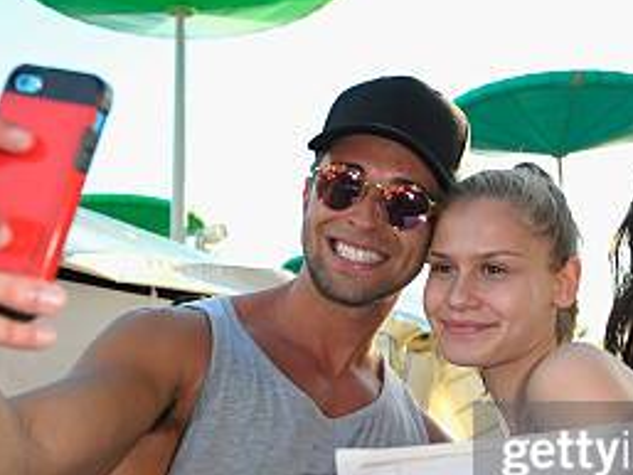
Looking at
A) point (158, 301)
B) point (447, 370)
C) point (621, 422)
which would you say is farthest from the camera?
point (447, 370)

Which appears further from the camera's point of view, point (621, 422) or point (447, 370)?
point (447, 370)

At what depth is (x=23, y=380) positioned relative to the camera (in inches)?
225

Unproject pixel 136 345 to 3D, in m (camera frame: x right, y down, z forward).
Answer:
(-0.35, 0.21, 1.81)

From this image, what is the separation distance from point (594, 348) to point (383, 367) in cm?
105

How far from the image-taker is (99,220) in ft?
23.4

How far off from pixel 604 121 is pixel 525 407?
1331 centimetres

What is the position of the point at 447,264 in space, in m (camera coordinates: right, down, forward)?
(0.28, 0.06, 2.04)

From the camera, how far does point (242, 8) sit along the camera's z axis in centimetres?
1123

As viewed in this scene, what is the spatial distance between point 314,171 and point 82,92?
48.0 inches

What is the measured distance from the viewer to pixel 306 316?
2.20 m

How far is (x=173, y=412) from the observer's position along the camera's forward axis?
185cm

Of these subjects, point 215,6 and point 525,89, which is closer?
point 215,6

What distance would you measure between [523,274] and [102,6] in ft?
33.1

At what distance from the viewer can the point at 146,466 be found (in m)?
1.83

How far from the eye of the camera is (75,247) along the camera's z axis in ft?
19.3

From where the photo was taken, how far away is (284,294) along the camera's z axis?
2.29 m

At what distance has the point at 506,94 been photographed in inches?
527

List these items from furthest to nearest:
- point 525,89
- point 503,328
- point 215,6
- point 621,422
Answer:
point 525,89
point 215,6
point 503,328
point 621,422

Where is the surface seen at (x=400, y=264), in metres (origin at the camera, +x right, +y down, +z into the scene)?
(0.19, 0.06, 2.17)

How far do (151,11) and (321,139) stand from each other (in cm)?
959

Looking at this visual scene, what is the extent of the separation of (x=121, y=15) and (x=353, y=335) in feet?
32.9

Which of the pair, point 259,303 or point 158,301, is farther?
point 158,301
